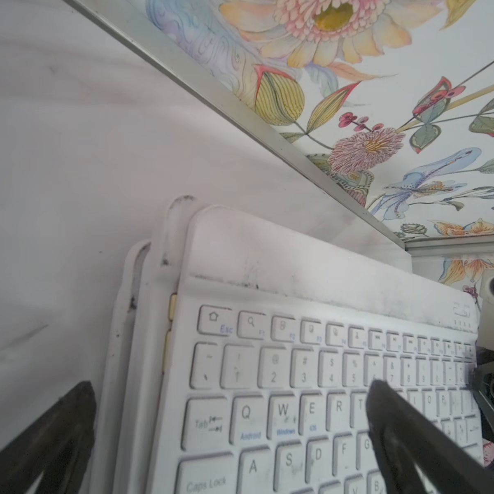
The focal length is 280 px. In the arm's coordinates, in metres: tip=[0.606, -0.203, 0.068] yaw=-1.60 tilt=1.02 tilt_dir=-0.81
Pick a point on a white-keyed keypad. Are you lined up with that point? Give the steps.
White-keyed keypad: pixel (284, 371)
Going straight down, the gripper lands at: (212, 390)
Error right in the picture ≈ 0.037 m
Error up in the picture ≈ 0.000 m
Picture right, in the arm's axes = (cos(yaw), sin(yaw)) = (cos(-1.60), sin(-1.60)) = (-0.029, -1.000)
Picture up, in the arm's axes = (-sin(yaw), cos(yaw)) = (1.000, -0.029)
Move = error right * picture right + error up * picture up = 0.037 * (-0.029, -1.000) + 0.000 * (1.000, -0.029) = (-0.001, -0.037) m
Goal = tip + move = (0.606, -0.203) + (-0.001, -0.037) = (0.605, -0.240) m
Distance to move = sqrt((-0.001)^2 + (-0.037)^2) = 0.037 m
Lined up (within 0.02 m)? 0.037 >= 0.02, so no
